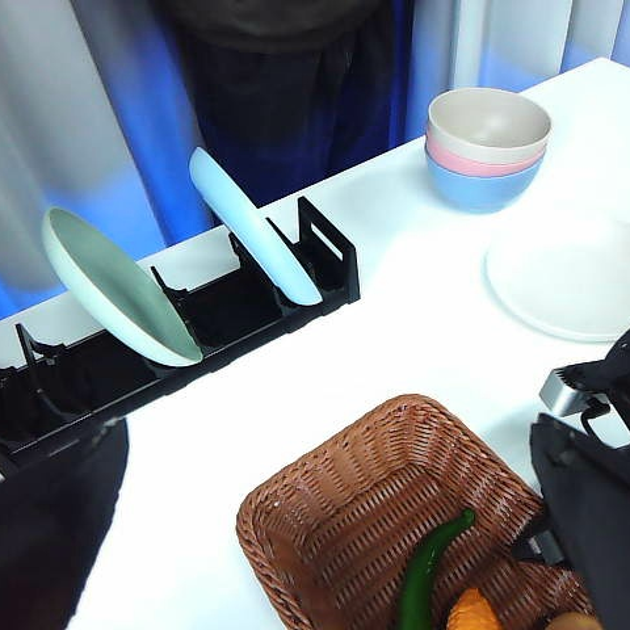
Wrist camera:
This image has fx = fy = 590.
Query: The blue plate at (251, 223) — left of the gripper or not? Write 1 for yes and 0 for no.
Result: 1
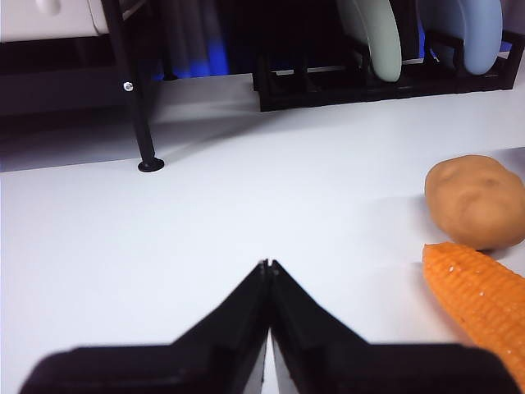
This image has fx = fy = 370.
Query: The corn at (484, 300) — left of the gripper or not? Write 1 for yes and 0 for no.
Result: 0
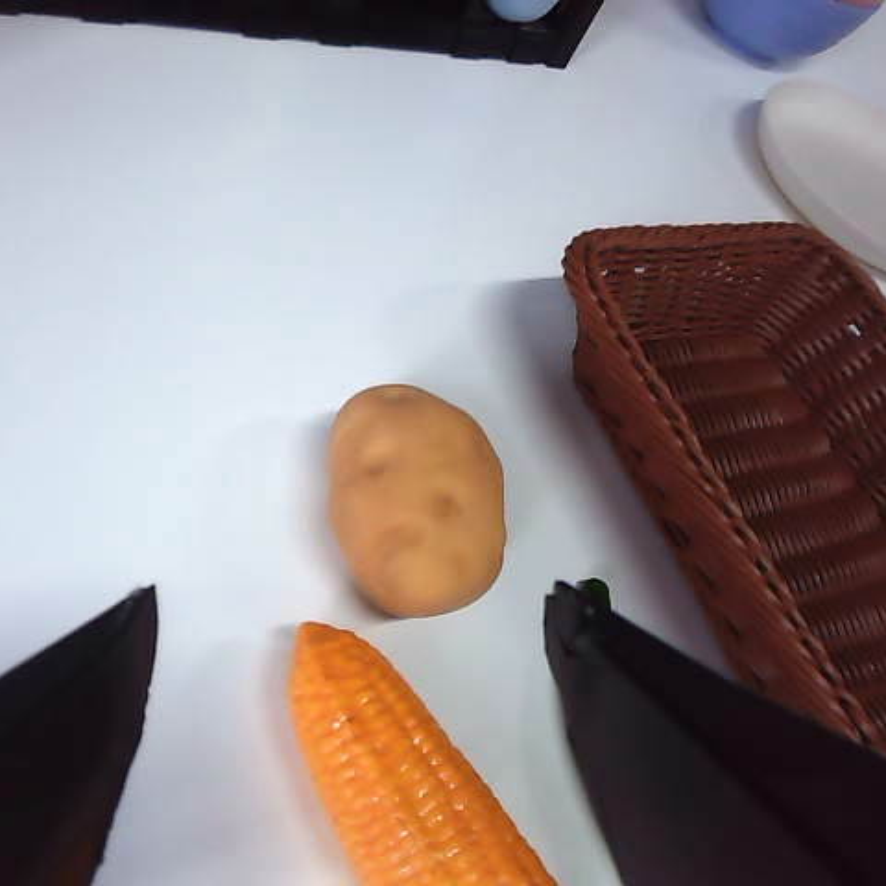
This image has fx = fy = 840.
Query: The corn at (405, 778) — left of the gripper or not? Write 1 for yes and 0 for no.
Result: 0
